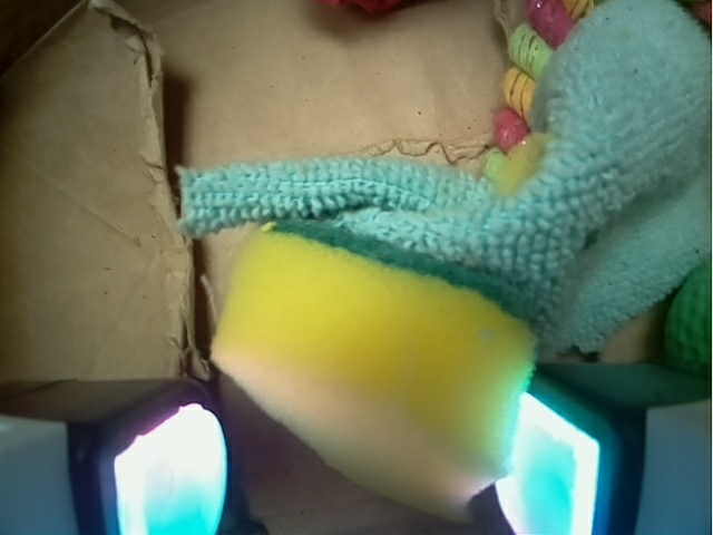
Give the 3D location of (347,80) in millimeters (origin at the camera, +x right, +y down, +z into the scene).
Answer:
(2, -56, 105)

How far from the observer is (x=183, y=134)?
4.36 inches

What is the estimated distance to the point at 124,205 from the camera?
10.8cm

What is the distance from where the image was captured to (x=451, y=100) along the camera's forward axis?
100mm

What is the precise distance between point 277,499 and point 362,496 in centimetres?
2.3

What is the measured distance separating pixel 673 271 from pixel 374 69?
0.090 m

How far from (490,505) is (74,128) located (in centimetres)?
16.1

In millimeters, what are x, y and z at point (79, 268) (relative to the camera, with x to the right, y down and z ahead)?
(-81, -1, 111)

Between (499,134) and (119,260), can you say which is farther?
(119,260)

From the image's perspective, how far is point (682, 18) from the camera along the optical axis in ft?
0.198

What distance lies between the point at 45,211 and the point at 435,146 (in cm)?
12.5

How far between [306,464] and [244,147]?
9.0cm

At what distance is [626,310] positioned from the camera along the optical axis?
0.247ft

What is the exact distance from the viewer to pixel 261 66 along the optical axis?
109 mm

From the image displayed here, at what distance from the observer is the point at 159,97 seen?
0.098 meters

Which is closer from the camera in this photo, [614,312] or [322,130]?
[614,312]

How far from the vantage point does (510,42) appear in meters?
0.086

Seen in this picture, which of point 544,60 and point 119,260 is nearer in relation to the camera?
point 544,60

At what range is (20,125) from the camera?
114 mm

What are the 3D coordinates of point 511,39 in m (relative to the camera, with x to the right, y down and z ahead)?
(0.042, -0.057, 0.086)

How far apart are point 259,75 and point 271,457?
110 mm
